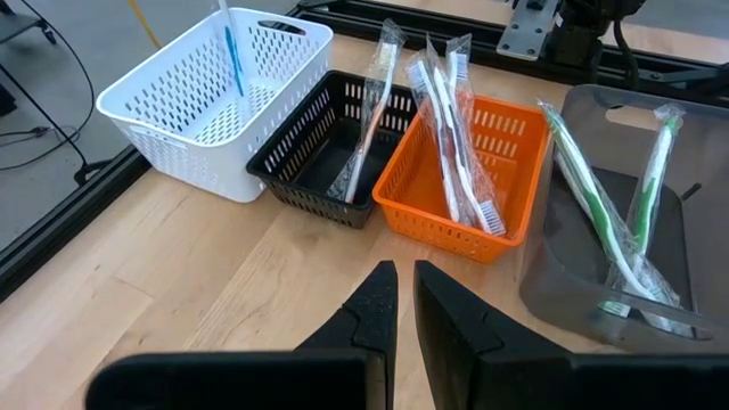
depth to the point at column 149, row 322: 281 mm
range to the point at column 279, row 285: 298 mm
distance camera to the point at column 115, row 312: 288 mm
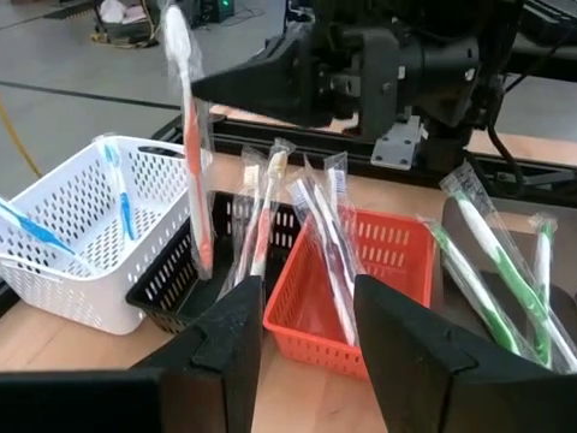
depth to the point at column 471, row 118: 435 mm
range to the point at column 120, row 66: 3456 mm
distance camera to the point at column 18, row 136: 2481 mm
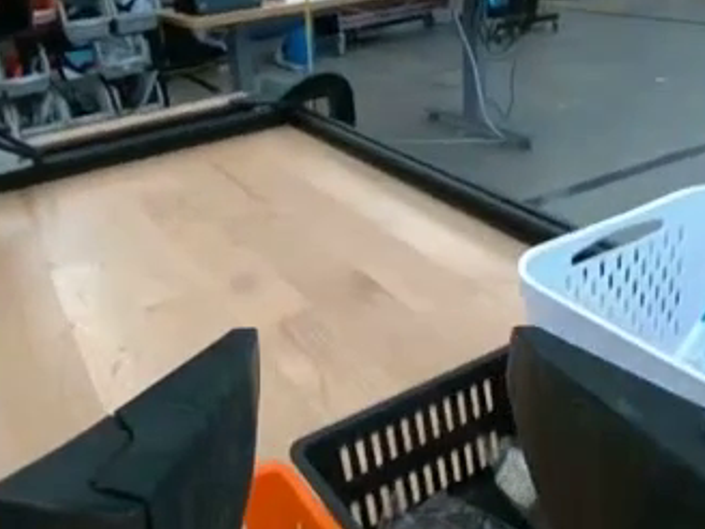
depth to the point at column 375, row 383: 367 mm
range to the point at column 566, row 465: 89 mm
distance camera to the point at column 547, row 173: 2835 mm
